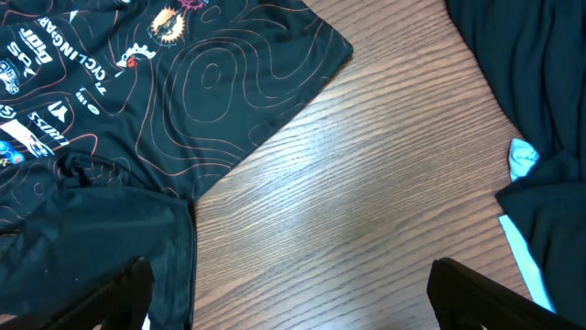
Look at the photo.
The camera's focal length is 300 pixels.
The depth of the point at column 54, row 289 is 359 mm.
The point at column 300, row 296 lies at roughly 326 mm from the camera.
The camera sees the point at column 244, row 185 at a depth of 338 mm.
